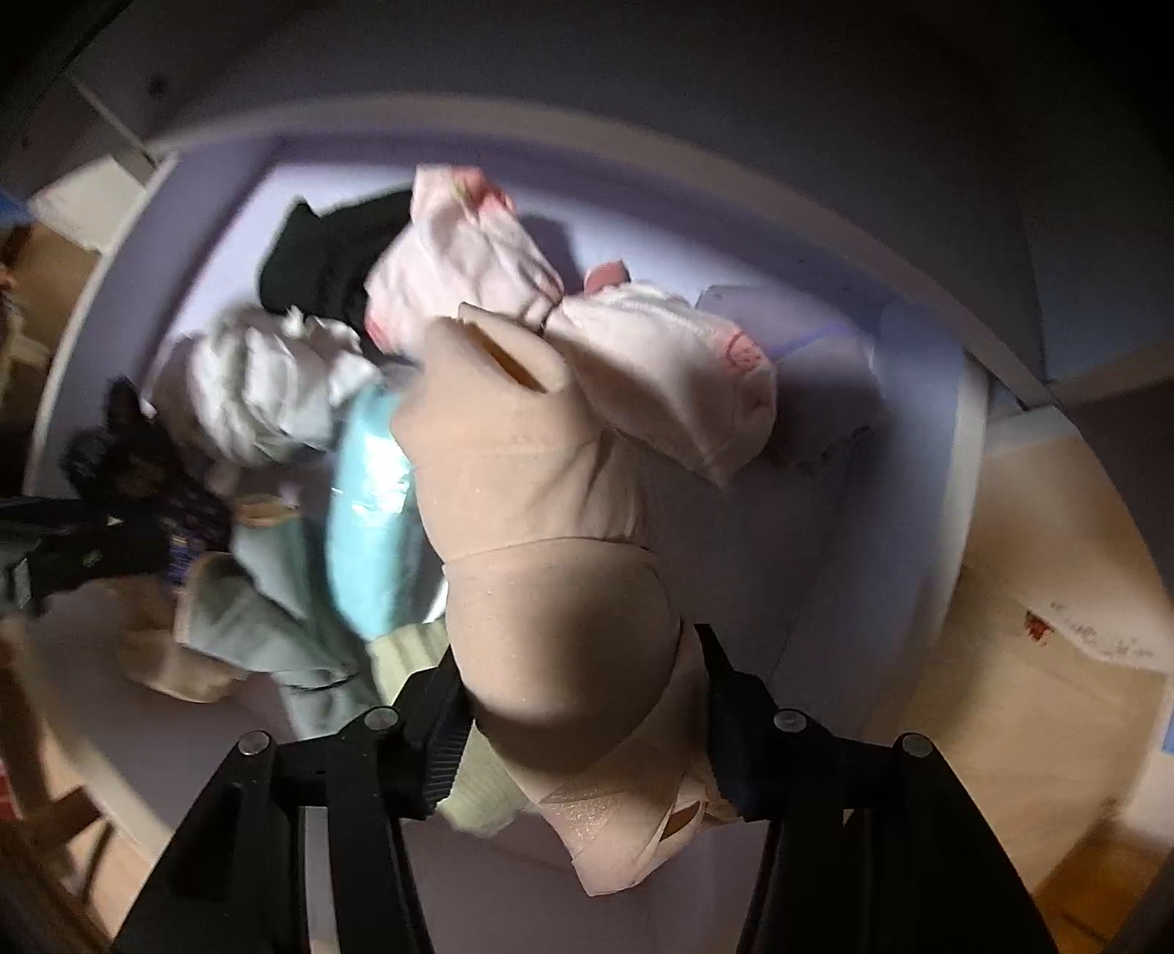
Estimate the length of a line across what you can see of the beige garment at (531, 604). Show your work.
Physical size: about 4.6 cm
Edge pixels: (448, 631), (655, 564)
Size in pixels = sqrt((655 - 448)^2 + (631 - 564)^2) = 218 px
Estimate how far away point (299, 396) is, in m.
0.156
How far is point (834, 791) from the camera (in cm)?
5.2
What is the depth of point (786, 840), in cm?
4.6
